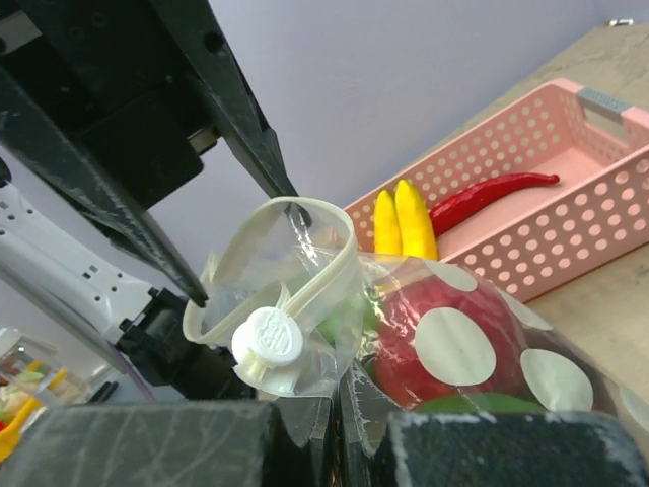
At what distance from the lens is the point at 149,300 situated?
0.503 m

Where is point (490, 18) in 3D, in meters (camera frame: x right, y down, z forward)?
(0.270, -0.365, 0.703)

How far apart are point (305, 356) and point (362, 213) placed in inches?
17.03

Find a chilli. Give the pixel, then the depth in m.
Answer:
(493, 194), 0.497 m

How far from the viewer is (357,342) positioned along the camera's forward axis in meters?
0.129

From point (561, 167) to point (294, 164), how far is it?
1.409 ft

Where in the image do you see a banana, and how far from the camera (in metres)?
(413,217), 0.481 metres

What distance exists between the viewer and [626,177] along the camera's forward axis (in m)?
0.300

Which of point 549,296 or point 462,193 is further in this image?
point 462,193

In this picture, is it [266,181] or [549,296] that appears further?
[549,296]

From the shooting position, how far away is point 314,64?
0.704 metres

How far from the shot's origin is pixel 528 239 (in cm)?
32.9

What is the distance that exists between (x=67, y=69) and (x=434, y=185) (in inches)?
16.34

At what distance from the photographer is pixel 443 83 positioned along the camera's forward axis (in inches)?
28.96

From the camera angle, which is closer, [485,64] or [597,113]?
[597,113]

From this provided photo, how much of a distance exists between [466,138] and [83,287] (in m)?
0.450

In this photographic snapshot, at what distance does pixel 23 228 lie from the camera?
0.464 m

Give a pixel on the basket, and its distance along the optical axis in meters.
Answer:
(615,203), 0.310 meters

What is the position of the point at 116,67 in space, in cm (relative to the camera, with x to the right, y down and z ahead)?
(-8.7, -7.3, 18.7)

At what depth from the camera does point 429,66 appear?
72.3 centimetres
